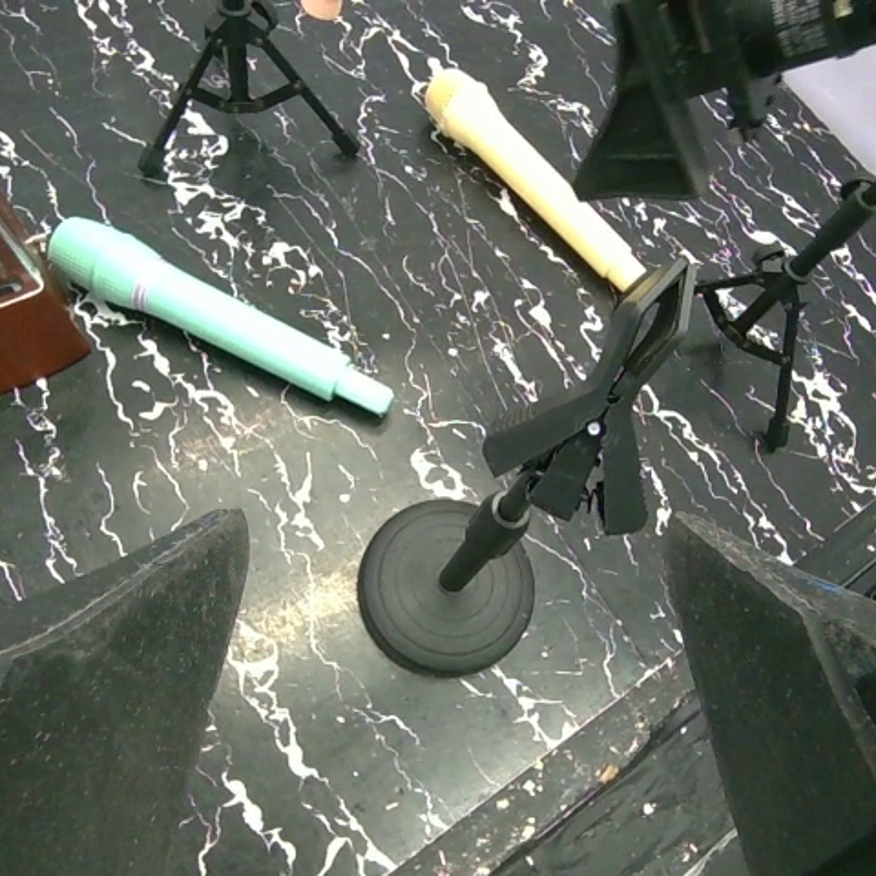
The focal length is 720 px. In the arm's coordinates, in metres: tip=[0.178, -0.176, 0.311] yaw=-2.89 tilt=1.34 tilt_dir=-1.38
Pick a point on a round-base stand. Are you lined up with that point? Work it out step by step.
Round-base stand: pixel (444, 634)
Where the gripper would land if lowered vertically: (340, 697)
Gap right in the image ≈ 0.057 m
Gap up in the image ≈ 0.036 m
Image right, in the arm's axes = (cos(yaw), sin(yaw)) = (cos(-2.89), sin(-2.89)) = (-0.969, -0.249)
Image up, in the arm's axes = (-sin(yaw), cos(yaw)) = (0.249, -0.969)
Move = gap right × image right + gap up × image up = 0.057 × (-0.969, -0.249) + 0.036 × (0.249, -0.969) = (-0.046, -0.049) m
Target = tip + move = (0.178, -0.176) + (-0.046, -0.049) = (0.132, -0.225) m
Length of the move = √((-0.046)² + (-0.049)²) = 0.067 m
Lined up (within 0.02 m)? 0.067 ≥ 0.02, so no
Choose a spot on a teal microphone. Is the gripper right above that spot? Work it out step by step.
Teal microphone: pixel (103, 260)
Where the gripper would land if lowered vertically: (340, 697)
Gap right in the image ≈ -0.171 m
Gap up in the image ≈ 0.249 m
Image right, in the arm's axes = (cos(yaw), sin(yaw)) = (cos(-2.89), sin(-2.89)) = (-0.969, -0.249)
Image up, in the arm's axes = (-sin(yaw), cos(yaw)) = (0.249, -0.969)
Move = gap right × image right + gap up × image up = -0.171 × (-0.969, -0.249) + 0.249 × (0.249, -0.969) = (0.228, -0.199) m
Target = tip + move = (0.178, -0.176) + (0.228, -0.199) = (0.406, -0.375) m
Length of the move = √(0.228² + (-0.199)²) = 0.303 m
Lined up (within 0.02 m)? 0.303 ≥ 0.02, so no
